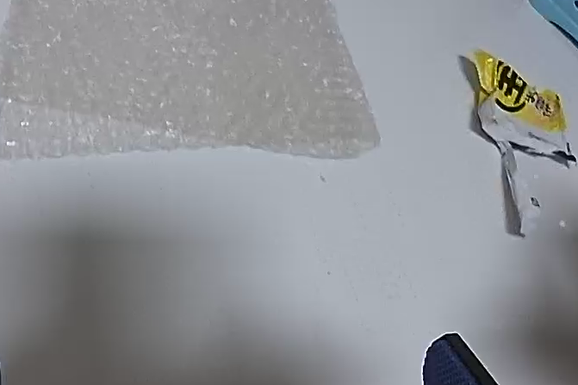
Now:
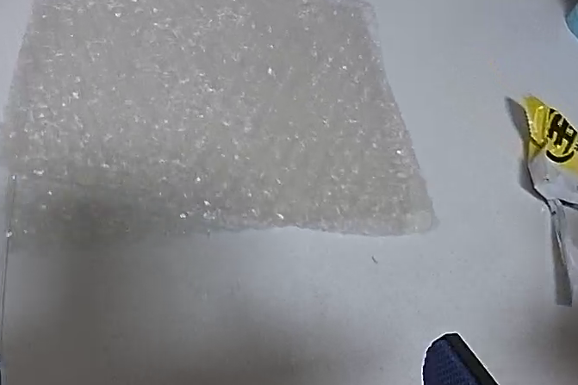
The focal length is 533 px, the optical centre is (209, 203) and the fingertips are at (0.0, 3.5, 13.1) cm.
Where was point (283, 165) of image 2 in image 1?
[240, 97]
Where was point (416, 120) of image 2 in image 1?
[366, 68]
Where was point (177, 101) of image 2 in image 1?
[147, 44]
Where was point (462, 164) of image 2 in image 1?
[411, 106]
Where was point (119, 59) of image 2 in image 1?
[98, 10]
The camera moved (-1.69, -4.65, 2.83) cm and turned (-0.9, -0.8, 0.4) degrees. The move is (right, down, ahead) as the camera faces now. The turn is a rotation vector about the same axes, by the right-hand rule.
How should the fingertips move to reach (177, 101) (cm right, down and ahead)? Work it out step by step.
Match in image 1: (147, 44)
Lens distortion: too large to triangulate
Estimated depth ~ 28.0 cm
Right of the camera = (x - centre x) * depth / focal length = (177 - 209) * 28.0 / 533 = -1.7 cm
Down from the camera = (y - centre y) * depth / focal length = (101 - 203) * 28.0 / 533 = -5.4 cm
From the fingertips = (right, down, depth) - fingertips = (-1.7, -5.4, 28.0) - (0.0, 3.5, 13.1) = (-1.7, -8.9, 14.9) cm
Between the fingers? no
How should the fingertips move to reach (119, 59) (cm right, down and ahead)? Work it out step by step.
Match in image 1: (98, 10)
Lens distortion: too large to triangulate
Estimated depth ~ 28.9 cm
Right of the camera ~ -5.1 cm
Down from the camera ~ -8.1 cm
From the fingertips = (right, down, depth) - fingertips = (-5.1, -8.1, 28.9) - (0.0, 3.5, 13.1) = (-5.1, -11.6, 15.8) cm
Between the fingers? no
